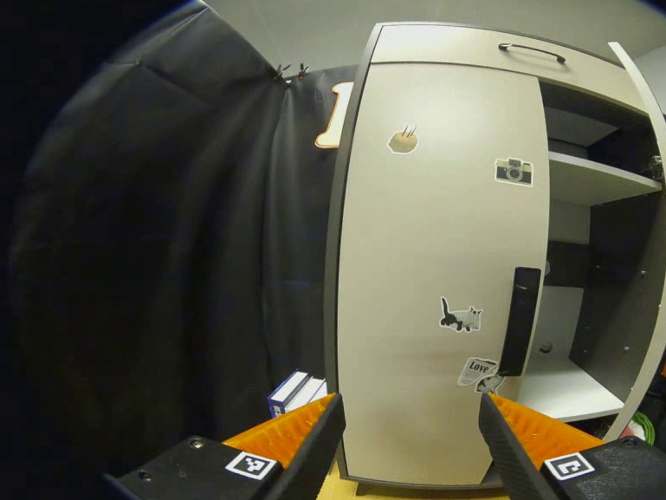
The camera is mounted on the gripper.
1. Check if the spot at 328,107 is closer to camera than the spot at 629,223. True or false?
false
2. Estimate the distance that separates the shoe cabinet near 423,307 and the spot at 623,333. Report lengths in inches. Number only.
16.0
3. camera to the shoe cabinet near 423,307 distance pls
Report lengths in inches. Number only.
11.7
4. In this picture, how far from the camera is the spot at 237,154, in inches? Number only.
28.5
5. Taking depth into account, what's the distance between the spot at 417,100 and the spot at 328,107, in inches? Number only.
24.2
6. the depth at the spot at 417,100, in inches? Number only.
12.0
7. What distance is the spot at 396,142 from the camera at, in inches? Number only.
12.2
